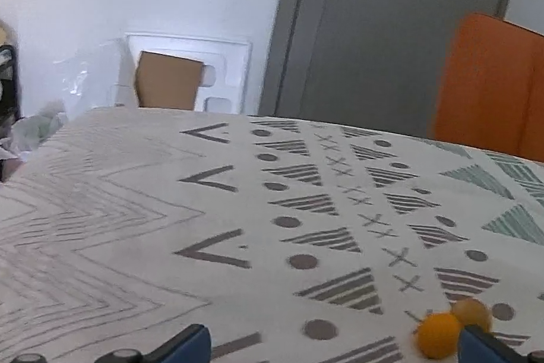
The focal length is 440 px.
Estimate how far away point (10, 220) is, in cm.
22.8
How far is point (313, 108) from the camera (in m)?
1.675
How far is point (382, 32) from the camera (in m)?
1.552
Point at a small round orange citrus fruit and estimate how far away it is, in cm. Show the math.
Pixel: (437, 334)
Edge pixels: (438, 313), (438, 359)
Size in the image = 359 - 313 = 46 px
Real size ≈ 2.5 cm
Depth = focal length * real size / size in the image = 440 * 2.5 / 46 = 23.9 cm
